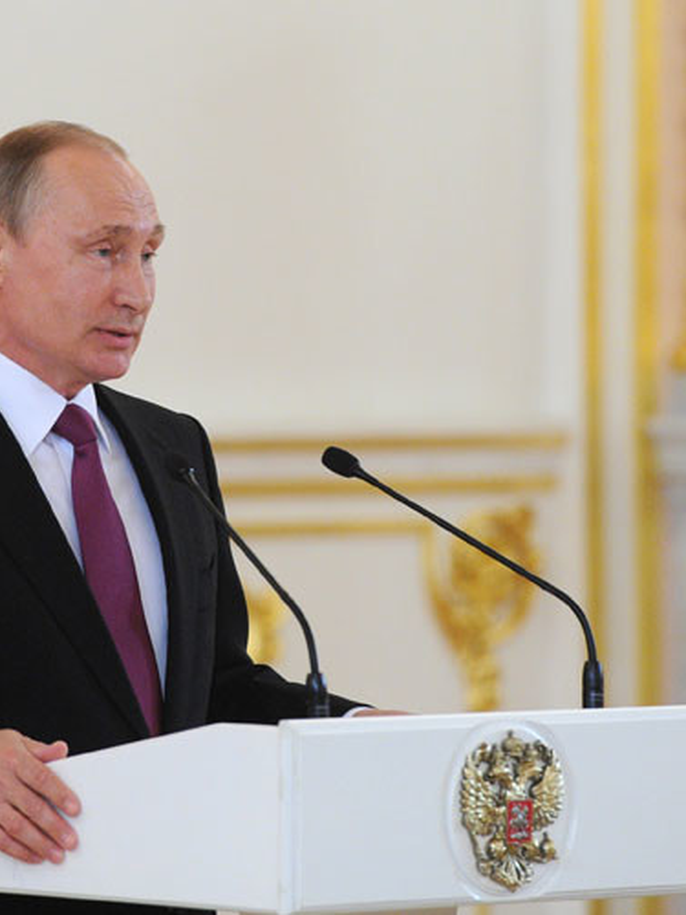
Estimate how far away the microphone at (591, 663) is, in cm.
847.8
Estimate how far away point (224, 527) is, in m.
8.332
